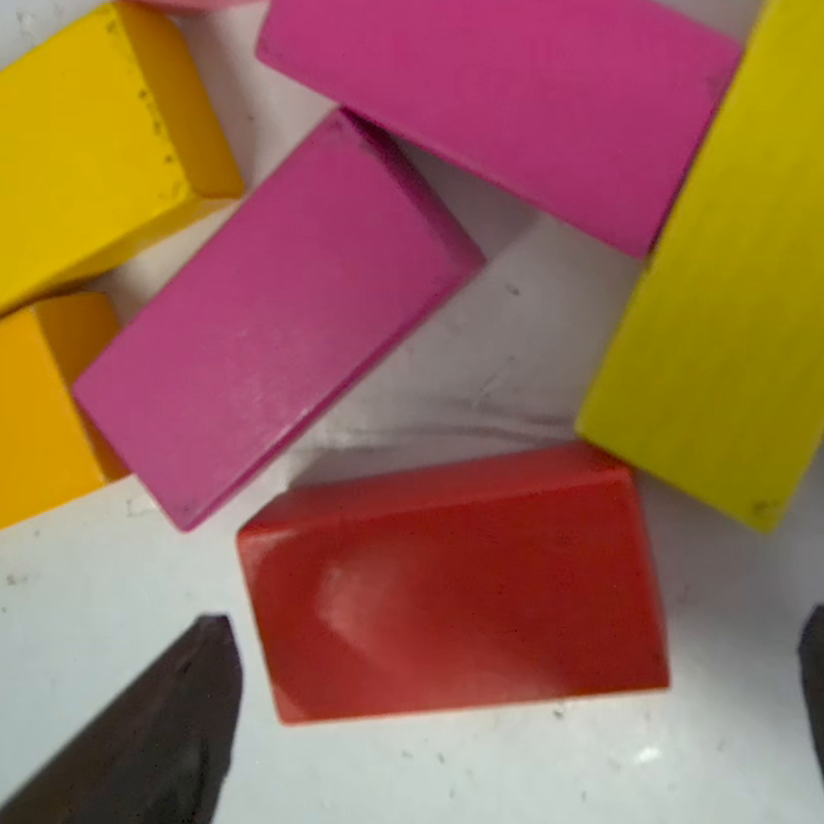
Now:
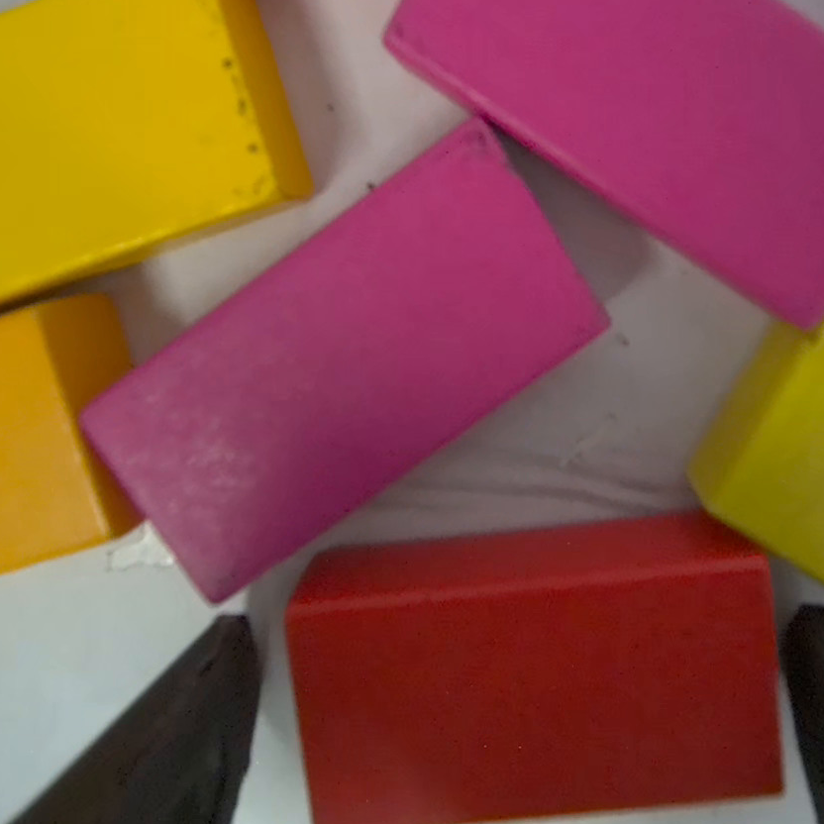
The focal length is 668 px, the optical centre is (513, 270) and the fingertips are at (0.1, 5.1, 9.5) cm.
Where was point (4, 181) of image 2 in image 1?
[2, 209]
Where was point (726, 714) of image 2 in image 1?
[610, 612]
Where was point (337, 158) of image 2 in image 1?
[257, 159]
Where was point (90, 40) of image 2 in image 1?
[46, 90]
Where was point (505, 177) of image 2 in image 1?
[362, 156]
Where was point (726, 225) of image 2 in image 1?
[555, 173]
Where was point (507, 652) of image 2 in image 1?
[417, 563]
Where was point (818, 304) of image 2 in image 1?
[647, 235]
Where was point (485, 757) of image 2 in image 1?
[411, 654]
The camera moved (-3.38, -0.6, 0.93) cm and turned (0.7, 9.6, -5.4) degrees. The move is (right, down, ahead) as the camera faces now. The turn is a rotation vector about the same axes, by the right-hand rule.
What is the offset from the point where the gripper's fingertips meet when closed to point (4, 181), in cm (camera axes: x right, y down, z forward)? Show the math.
Match in image 1: (2, 209)
Lens distortion: small
Without the rotation = (2, 209) rotated by (-0.7, -9.6, 5.4) degrees = (-193, 147)
Shift in x = -193 − 4 = -197 px
Pixels from centre = -193 − 513 = -706 px
Depth = (focal length × move right − pixels from centre × move ahead) / shift = (668 × (-3.38) − (-706) × 0.93) / (-197) = (-2257.84 − (-656.58)) / (-197) = -1601.26 / (-197) = 8.1 cm
Right of the camera = (x − centre x) × depth / focal length = (4 − 513) × 8.1 / 668 = -6.2 cm
Down from the camera = (y − centre y) × depth / focal length = (181 − 270) × 8.1 / 668 = -1.1 cm
From the fingertips = (right, down, depth) − fingertips = (-6.2, -1.1, 8.1) − (0.1, 5.1, 9.5) = (-6.3, -6.2, -1.4) cm
Between the fingers? no
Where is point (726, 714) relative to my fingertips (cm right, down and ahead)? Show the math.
Match in image 1: (610, 612)
Lens distortion: small
Without the rotation = (610, 612) rotated by (-0.7, -9.6, 5.4) degrees = (465, 623)
Shift in x = 465 − 726 = -261 px
Pixels from centre = 465 − 513 = -48 px
Depth = (focal length × move right − pixels from centre × move ahead) / shift = (668 × (-3.38) − (-48) × 0.93) / (-261) = (-2257.84 − (-44.64)) / (-261) = -2213.2 / (-261) = 8.5 cm
Right of the camera ≈ 2.7 cm
Down from the camera ≈ 5.3 cm
From the fingertips = (right, down, depth) − fingertips = (2.7, 5.3, 8.5) − (0.1, 5.1, 9.5) = (2.6, 0.2, -1.0) cm
Between the fingers? maybe
